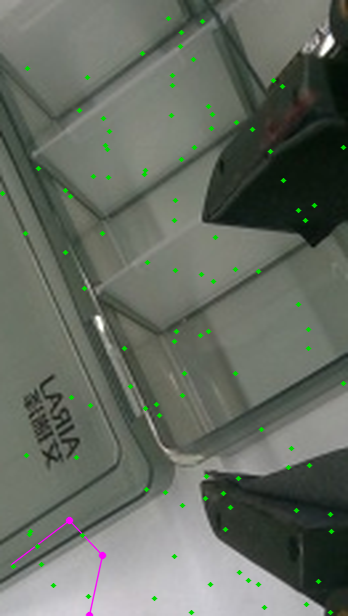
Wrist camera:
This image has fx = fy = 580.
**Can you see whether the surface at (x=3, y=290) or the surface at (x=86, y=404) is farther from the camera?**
the surface at (x=3, y=290)

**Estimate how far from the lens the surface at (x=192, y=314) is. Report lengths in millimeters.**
roughly 189 millimetres

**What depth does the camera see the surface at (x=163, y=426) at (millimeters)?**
roughly 145 millimetres

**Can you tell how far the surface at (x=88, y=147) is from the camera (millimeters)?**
roughly 182 millimetres

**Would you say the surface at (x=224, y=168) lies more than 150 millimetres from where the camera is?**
no

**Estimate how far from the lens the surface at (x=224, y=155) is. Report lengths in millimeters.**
roughly 98 millimetres

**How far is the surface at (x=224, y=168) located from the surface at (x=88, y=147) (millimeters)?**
roughly 95 millimetres

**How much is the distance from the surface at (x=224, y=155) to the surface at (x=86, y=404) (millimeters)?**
roughly 97 millimetres

